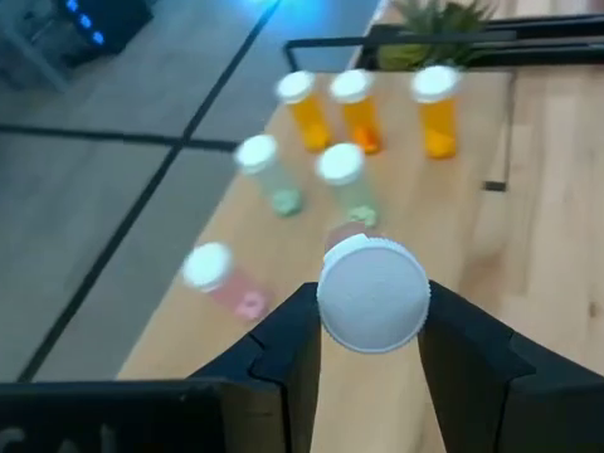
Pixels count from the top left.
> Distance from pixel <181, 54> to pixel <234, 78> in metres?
0.60 meters.
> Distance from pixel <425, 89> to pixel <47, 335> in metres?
1.89 meters.
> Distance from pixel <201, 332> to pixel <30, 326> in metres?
1.85 meters.
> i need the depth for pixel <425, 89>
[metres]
0.24 meters.
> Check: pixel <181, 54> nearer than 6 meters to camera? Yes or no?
Yes.
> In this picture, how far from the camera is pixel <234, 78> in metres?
2.30 meters.
